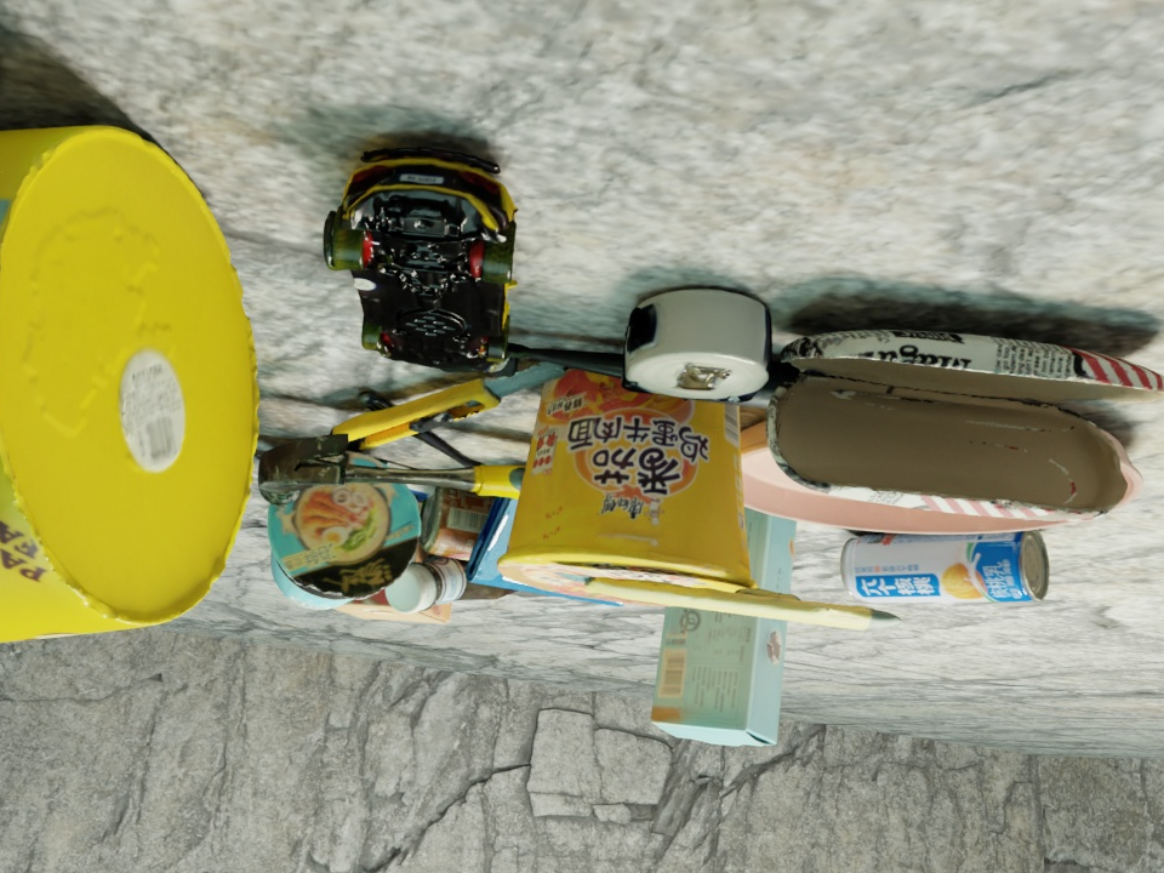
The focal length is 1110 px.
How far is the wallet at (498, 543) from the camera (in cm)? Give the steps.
Endpoints: (466, 575), (622, 604)
Physical size ~ 11.9 cm
Apparent size = sqrt((622 - 466)**2 + (604 - 575)**2) = 159 px
Distance = focal length * physical size / apparent size = 1110 * 11.9 / 159 = 83.1 cm
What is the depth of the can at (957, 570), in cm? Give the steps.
Endpoints: (840, 570), (1049, 567)
Physical size ~ 15.6 cm
Apparent size = sqrt((1049 - 840)**2 + (570 - 567)**2) = 209 px
Distance = focal length * physical size / apparent size = 1110 * 15.6 / 209 = 82.9 cm
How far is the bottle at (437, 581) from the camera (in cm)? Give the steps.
Endpoints: (396, 611), (503, 588)
Physical size ~ 9.1 cm
Apparent size = sqrt((503 - 396)**2 + (611 - 588)**2) = 109 px
Distance = focal length * physical size / apparent size = 1110 * 9.1 / 109 = 92.7 cm
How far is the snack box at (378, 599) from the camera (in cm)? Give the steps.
Endpoints: (336, 609), (419, 545)
Physical size ~ 9.3 cm
Apparent size = sqrt((419 - 336)**2 + (609 - 545)**2) = 105 px
Distance = focal length * physical size / apparent size = 1110 * 9.3 / 105 = 98.3 cm
